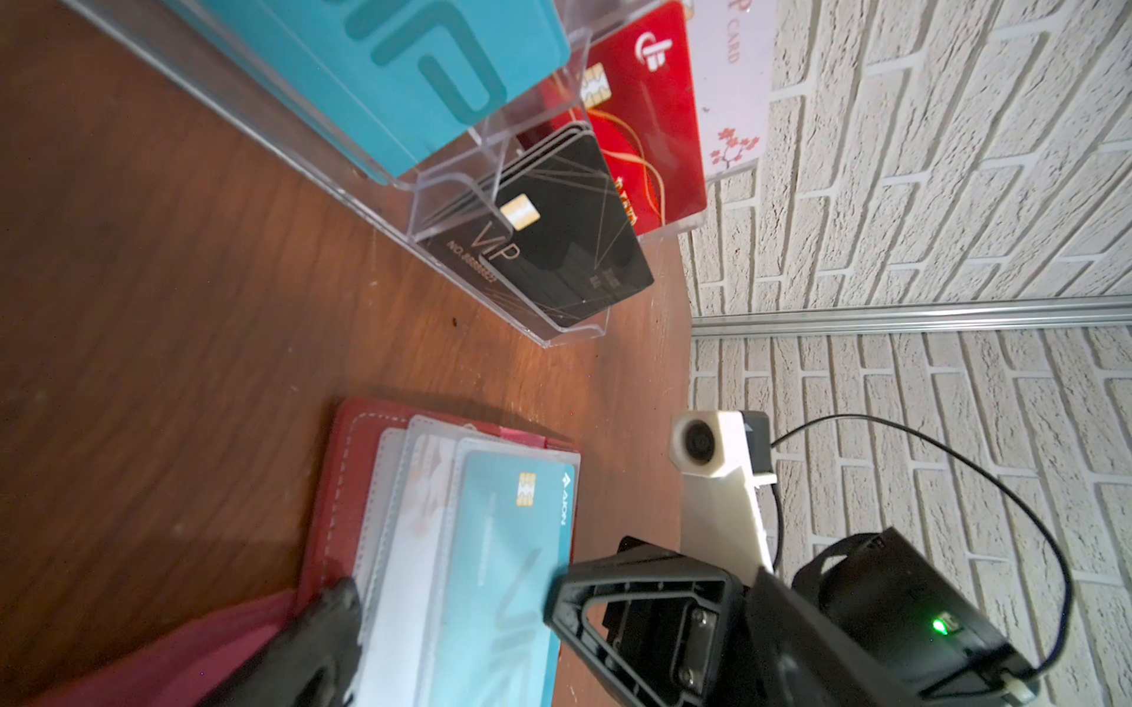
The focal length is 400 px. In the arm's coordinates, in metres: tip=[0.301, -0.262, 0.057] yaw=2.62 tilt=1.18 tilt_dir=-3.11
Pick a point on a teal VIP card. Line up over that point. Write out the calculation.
Teal VIP card: pixel (497, 649)
Going straight down, the gripper lands at: (424, 566)
Error right in the picture ~ 0.027 m
Error up in the picture ~ -0.035 m
Picture right, in the arm's axes = (cos(yaw), sin(yaw)) = (cos(2.62), sin(2.62)) = (-0.867, 0.498)
Picture up, in the arm's axes = (-sin(yaw), cos(yaw)) = (-0.498, -0.867)
Move = error right * picture right + error up * picture up = 0.027 * (-0.867, 0.498) + (-0.035) * (-0.498, -0.867) = (-0.006, 0.044) m
Goal = tip + move = (0.301, -0.262) + (-0.006, 0.044) = (0.295, -0.218) m
Length of the move = sqrt((-0.006)**2 + 0.044**2) = 0.044 m
Lined up already (within 0.02 m)? 0.044 >= 0.02, so no
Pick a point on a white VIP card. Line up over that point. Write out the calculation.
White VIP card: pixel (729, 25)
Going straight down, the gripper lands at: (424, 566)
Error right in the picture ~ 0.046 m
Error up in the picture ~ 0.153 m
Picture right, in the arm's axes = (cos(yaw), sin(yaw)) = (cos(2.62), sin(2.62)) = (-0.867, 0.498)
Picture up, in the arm's axes = (-sin(yaw), cos(yaw)) = (-0.498, -0.867)
Move = error right * picture right + error up * picture up = 0.046 * (-0.867, 0.498) + 0.153 * (-0.498, -0.867) = (-0.116, -0.110) m
Goal = tip + move = (0.301, -0.262) + (-0.116, -0.110) = (0.185, -0.372) m
Length of the move = sqrt((-0.116)**2 + (-0.110)**2) = 0.160 m
Lined up already (within 0.02 m)? 0.160 >= 0.02, so no
